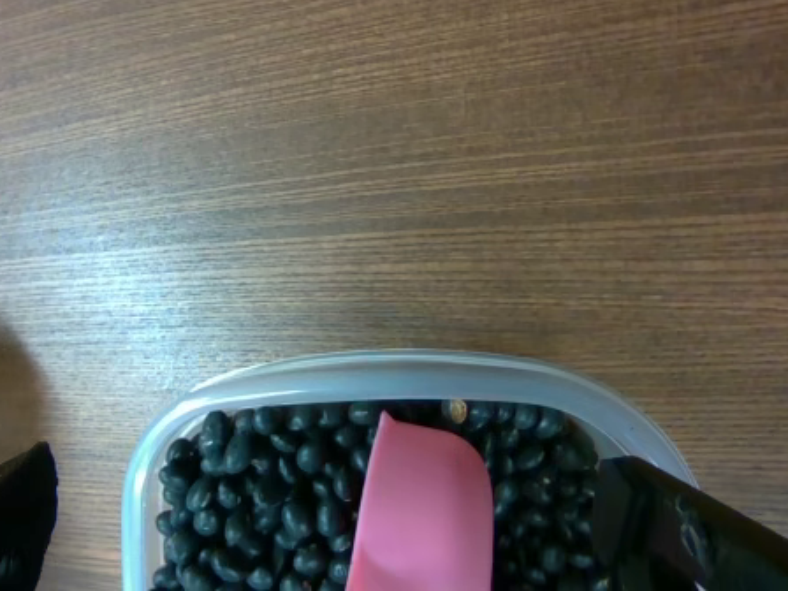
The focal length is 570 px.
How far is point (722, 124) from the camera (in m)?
0.197
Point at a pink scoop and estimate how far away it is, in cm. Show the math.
Pixel: (423, 530)
Opposite edges: (363, 500), (493, 523)
Apparent size = sqrt((493 - 363)^2 + (523 - 500)^2) = 132 px
Actual size ≈ 3.5 cm
Distance from the camera = focal length * actual size / apparent size = 570 * 3.5 / 132 = 15.1 cm
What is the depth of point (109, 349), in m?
0.273
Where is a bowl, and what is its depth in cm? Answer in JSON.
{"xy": [412, 373], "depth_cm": 15.4}
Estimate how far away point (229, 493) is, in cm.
16.8
